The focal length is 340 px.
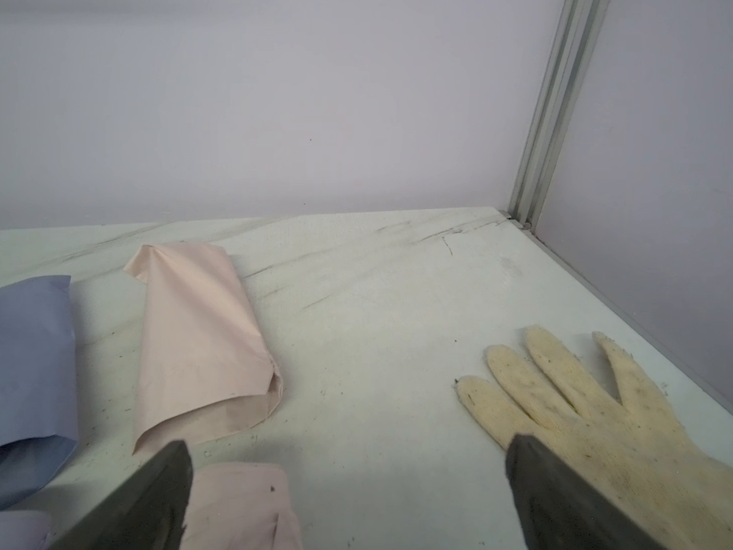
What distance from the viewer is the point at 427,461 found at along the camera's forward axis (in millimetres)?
191

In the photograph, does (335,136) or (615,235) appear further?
(335,136)

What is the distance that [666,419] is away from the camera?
217 mm

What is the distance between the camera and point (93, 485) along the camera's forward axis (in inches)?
6.61

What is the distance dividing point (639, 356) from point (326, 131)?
1.216 ft

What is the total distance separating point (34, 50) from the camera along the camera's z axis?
0.31 m

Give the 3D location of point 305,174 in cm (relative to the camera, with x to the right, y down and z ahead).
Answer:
(-8.1, -12.3, 43.5)

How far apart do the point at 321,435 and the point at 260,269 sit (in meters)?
0.18

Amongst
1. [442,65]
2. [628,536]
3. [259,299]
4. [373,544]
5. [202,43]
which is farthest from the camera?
[442,65]

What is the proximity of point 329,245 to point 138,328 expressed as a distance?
19.6cm

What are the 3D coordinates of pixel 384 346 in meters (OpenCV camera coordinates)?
(0.013, 0.050, 0.261)

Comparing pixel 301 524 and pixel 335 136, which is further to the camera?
pixel 335 136

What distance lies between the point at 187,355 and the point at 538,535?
190 mm

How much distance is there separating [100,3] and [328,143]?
25.7 cm

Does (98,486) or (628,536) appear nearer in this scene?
(628,536)

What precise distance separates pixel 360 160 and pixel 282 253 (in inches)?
6.60

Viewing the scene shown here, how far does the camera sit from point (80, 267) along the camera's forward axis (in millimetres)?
314

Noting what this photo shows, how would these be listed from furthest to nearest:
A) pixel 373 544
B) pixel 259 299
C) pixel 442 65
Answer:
pixel 442 65, pixel 259 299, pixel 373 544

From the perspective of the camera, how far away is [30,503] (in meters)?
0.16

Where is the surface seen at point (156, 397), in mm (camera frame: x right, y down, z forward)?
(-117, 63, 182)

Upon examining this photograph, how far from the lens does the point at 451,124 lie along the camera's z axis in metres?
0.44

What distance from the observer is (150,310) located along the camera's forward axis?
228 millimetres

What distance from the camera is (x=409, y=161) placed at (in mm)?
455
